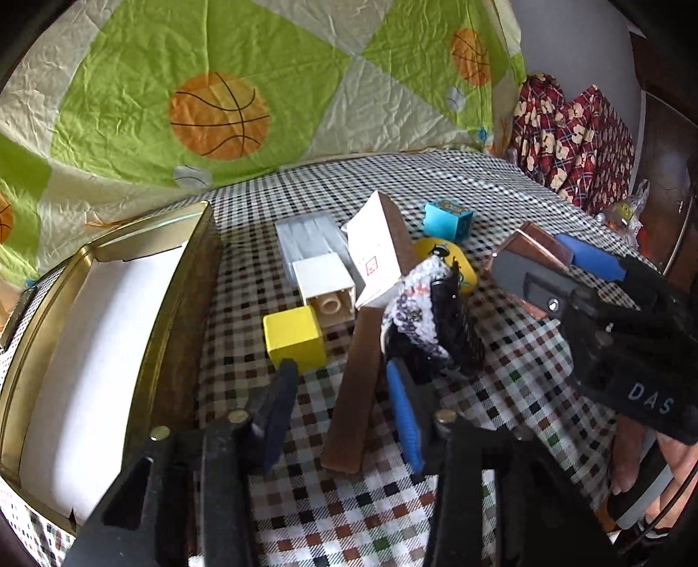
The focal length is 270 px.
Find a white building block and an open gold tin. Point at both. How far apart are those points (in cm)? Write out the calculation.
White building block: pixel (327, 287), depth ≈ 15.8 cm
Open gold tin: pixel (188, 279), depth ≈ 15.8 cm
Offset in the image plane ≈ 9.5 cm
Depth offset = 15.8 - 15.8 = 0.0 cm
Distance = sqrt(offset in the image plane^2 + depth offset^2) = sqrt(9.5^2 + 0.0^2) = 9.5 cm
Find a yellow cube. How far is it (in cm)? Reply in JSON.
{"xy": [294, 338], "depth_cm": 13.4}
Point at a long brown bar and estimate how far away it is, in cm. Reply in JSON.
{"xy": [356, 392], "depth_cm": 11.3}
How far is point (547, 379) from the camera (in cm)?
12.9
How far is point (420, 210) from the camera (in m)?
0.297
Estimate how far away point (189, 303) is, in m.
0.155
